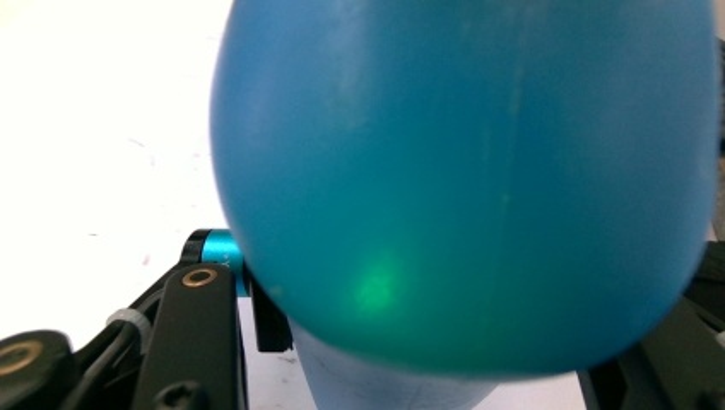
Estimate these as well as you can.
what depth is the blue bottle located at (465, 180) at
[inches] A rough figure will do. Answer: 2 in.
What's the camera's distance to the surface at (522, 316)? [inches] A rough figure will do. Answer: 2 in.
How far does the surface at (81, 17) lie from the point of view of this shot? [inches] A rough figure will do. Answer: 13 in.
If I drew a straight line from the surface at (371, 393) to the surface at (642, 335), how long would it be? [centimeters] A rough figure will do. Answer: 6 cm.
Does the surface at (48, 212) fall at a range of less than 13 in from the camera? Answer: Yes.
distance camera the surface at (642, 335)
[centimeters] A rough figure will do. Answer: 6 cm.
